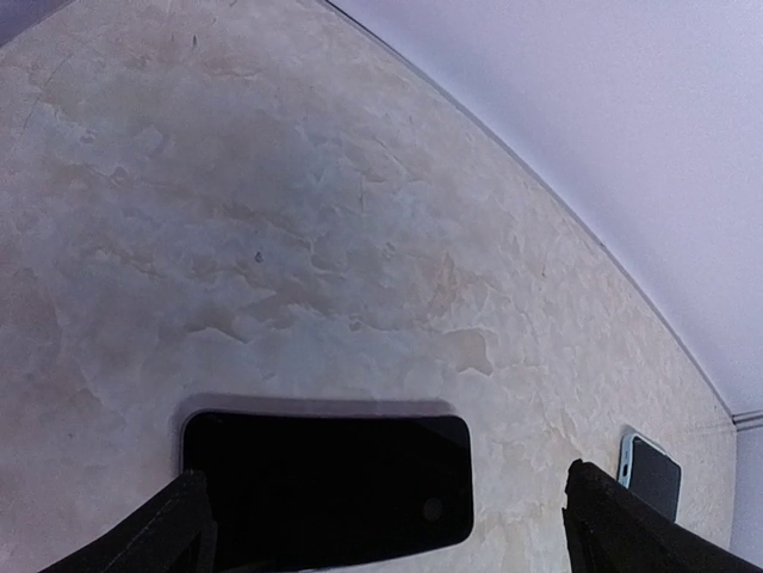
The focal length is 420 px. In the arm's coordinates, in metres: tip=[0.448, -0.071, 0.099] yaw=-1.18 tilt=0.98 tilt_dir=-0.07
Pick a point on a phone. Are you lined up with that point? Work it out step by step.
Phone: at (308, 492)
Where the gripper would land if it went straight down: (276, 475)
Offset right in the image ≈ 0.014 m
Offset up in the image ≈ -0.007 m
Image right, in the arm's axes = (cos(yaw), sin(yaw)) = (cos(-1.18), sin(-1.18)) = (0.381, -0.925)
Image up, in the arm's axes = (-sin(yaw), cos(yaw)) = (0.925, 0.381)
Move = offset right × image right + offset up × image up = 0.014 × (0.381, -0.925) + (-0.007) × (0.925, 0.381) = (-0.001, -0.016) m
Target = tip + move = (0.448, -0.071) + (-0.001, -0.016) = (0.447, -0.087) m
Length of the move = √((-0.001)² + (-0.016)²) = 0.016 m
Lined up (within 0.02 m)? 0.016 < 0.02, so yes
